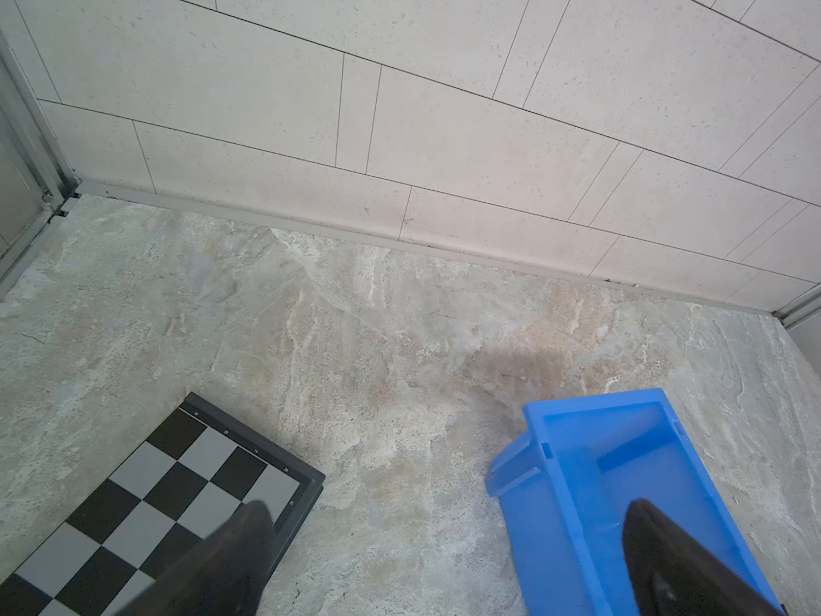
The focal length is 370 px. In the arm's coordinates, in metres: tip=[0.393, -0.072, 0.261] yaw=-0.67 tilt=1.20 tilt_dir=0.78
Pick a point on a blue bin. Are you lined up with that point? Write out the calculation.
Blue bin: pixel (604, 450)
Where the gripper would land if lowered vertically: (353, 591)
Error right in the picture: about 0.236 m
Error up in the picture: about 0.114 m
Picture right, in the arm's axes = (cos(yaw), sin(yaw)) = (cos(-0.67), sin(-0.67)) = (0.784, -0.621)
Picture up, in the arm's axes = (-sin(yaw), cos(yaw)) = (0.621, 0.784)
Move = error right * picture right + error up * picture up = 0.236 * (0.784, -0.621) + 0.114 * (0.621, 0.784) = (0.256, -0.057) m
New position = tip + move = (0.393, -0.072) + (0.256, -0.057) = (0.649, -0.129) m
Length of the move = sqrt(0.256^2 + (-0.057)^2) = 0.262 m
Lined up (within 0.02 m)? 0.262 >= 0.02, so no
